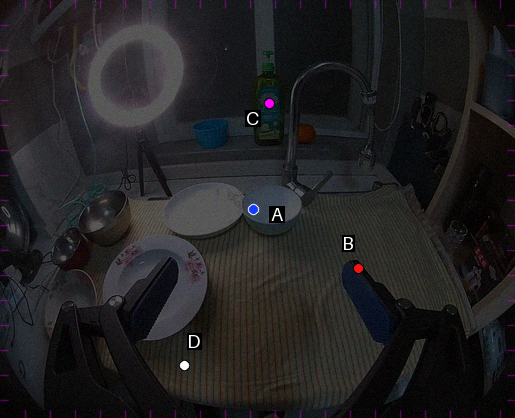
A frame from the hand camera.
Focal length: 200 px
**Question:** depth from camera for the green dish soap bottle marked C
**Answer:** 19.3 inches

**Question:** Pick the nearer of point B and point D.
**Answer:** point B

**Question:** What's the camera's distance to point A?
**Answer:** 15.1 inches

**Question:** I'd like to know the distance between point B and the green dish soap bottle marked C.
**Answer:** 19.8 inches

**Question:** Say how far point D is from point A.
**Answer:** 11.9 inches

